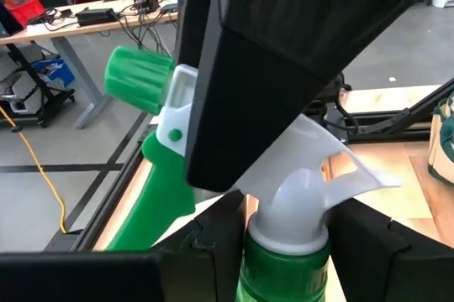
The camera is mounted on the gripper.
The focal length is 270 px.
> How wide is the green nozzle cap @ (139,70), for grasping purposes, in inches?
0.6 in
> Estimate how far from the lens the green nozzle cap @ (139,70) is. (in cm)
7.1 cm
